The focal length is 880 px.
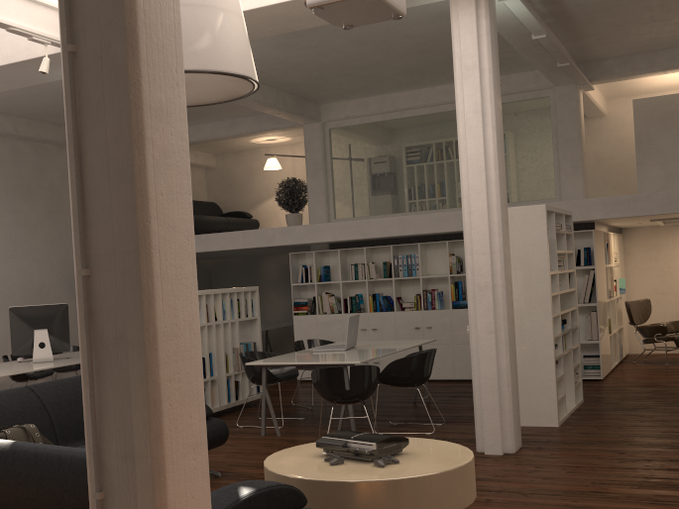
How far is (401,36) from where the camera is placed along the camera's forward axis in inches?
499

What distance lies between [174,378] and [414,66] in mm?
11671

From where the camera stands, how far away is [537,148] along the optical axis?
15755 millimetres

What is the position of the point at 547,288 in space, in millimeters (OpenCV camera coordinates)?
(2508, 419, 10854)

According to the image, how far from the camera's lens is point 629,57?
15.0 metres

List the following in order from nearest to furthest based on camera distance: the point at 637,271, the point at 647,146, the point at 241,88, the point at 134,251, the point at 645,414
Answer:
the point at 134,251, the point at 241,88, the point at 645,414, the point at 647,146, the point at 637,271

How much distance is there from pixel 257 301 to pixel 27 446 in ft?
30.4

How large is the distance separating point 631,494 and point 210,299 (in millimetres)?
7025

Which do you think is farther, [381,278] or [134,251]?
[381,278]

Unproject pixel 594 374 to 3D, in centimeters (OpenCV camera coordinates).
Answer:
(425, 202, 1503)

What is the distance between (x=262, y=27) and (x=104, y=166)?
7.26 m

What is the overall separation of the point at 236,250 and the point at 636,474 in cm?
1039

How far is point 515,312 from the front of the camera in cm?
1100

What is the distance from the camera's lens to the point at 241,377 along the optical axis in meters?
13.5

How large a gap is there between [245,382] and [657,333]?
788 centimetres

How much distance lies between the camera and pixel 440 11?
1163cm

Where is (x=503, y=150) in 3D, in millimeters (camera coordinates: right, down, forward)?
(1757, -1125, 9708)

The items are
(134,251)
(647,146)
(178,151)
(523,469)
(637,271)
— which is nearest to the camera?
(134,251)

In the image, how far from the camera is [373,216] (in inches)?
665

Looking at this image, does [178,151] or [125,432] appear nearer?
[125,432]

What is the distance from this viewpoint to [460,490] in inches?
249

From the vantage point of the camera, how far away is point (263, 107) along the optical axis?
50.2ft

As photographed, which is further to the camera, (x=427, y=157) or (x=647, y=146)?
(x=427, y=157)
